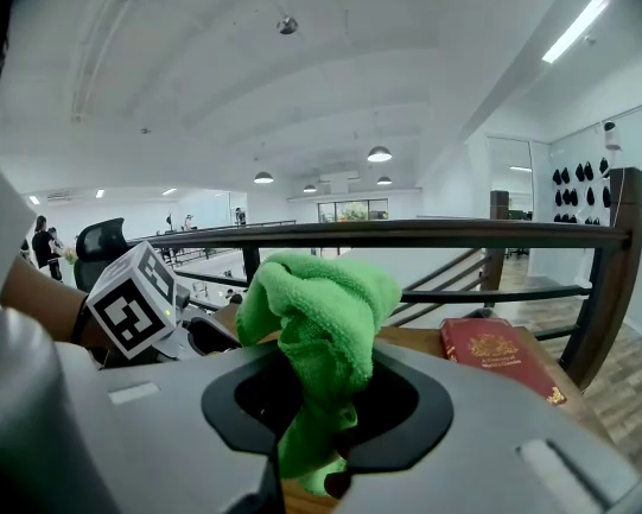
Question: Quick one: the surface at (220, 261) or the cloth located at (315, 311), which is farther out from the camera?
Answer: the surface at (220, 261)

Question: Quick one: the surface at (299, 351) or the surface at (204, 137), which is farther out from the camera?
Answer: the surface at (204, 137)

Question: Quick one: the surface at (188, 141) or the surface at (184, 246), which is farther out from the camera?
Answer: the surface at (188, 141)

